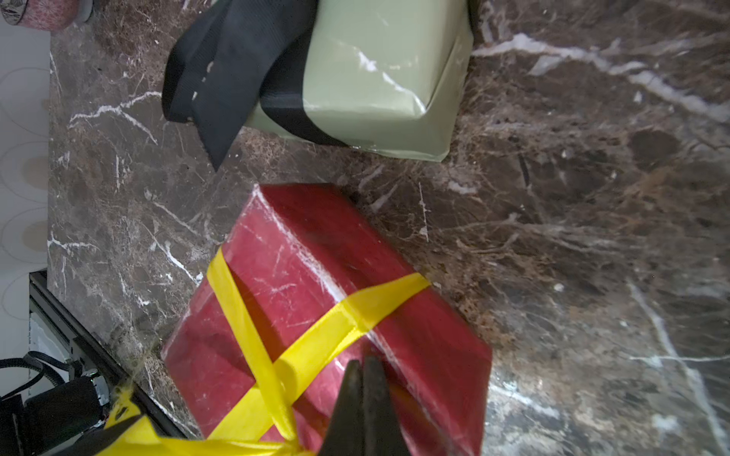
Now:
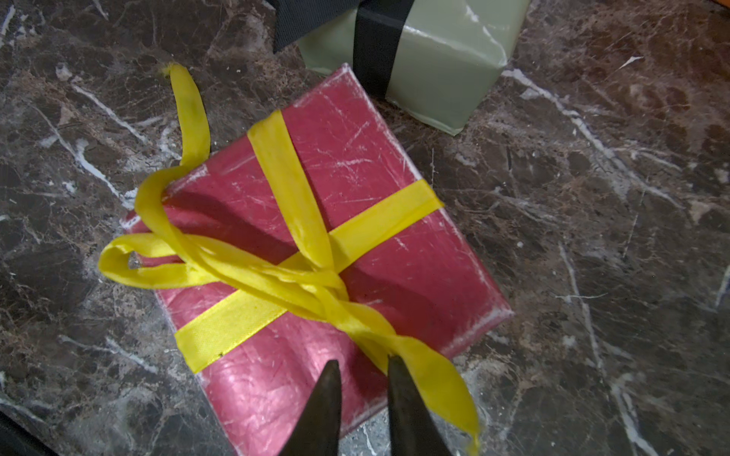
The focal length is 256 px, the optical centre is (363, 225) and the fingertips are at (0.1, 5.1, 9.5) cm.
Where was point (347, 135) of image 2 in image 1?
[271, 261]
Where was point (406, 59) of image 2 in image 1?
[330, 126]
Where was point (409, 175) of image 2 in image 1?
[330, 298]
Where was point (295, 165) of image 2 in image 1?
[238, 300]
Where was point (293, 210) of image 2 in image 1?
[243, 344]
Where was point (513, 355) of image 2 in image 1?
[568, 432]
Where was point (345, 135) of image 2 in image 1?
[270, 261]
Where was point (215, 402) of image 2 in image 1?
out of view
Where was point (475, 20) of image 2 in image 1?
[372, 69]
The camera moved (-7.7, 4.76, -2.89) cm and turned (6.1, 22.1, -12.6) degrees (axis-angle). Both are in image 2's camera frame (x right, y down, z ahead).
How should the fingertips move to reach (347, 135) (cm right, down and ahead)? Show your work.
Match in image 1: (271, 261)
Lens distortion: small
Corrected for the turn = (271, 261) rotated by (-6.1, -22.1, 12.6) degrees = (119, 263)
Parallax in x = 119 − 347 = -228 px
Pixels from centre = 119 − 363 = -244 px
Depth = (focal length × move right − pixels from centre × move ahead) ÷ parallax = (256 × (-7.7) − (-244) × (-2.89)) ÷ (-228) = (-1971.2 − 705.16) ÷ (-228) = -2676.36 ÷ (-228) = 11.7 cm
Right of the camera ≈ -0.7 cm
Down from the camera ≈ -3.9 cm
Offset = (right, down, depth) − fingertips = (-0.7, -3.9, 11.7) − (0.1, 5.1, 9.5) = (-0.8, -9.0, 2.2) cm
Between the fingers? no
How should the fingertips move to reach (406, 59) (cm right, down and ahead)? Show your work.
Match in image 1: (330, 126)
Lens distortion: small
Corrected for the turn = (330, 126) rotated by (-6.1, -22.1, 12.6) degrees = (246, 130)
Parallax in x = 246 − 406 = -160 px
Pixels from centre = 246 − 363 = -117 px
Depth = (focal length × move right − pixels from centre × move ahead) ÷ parallax = (256 × (-7.7) − (-117) × (-2.89)) ÷ (-160) = (-1971.2 − 338.13) ÷ (-160) = -2309.33 ÷ (-160) = 14.4 cm
Right of the camera ≈ 2.4 cm
Down from the camera ≈ -8.7 cm
Offset = (right, down, depth) − fingertips = (2.4, -8.7, 14.4) − (0.1, 5.1, 9.5) = (2.3, -13.8, 4.9) cm
Between the fingers? no
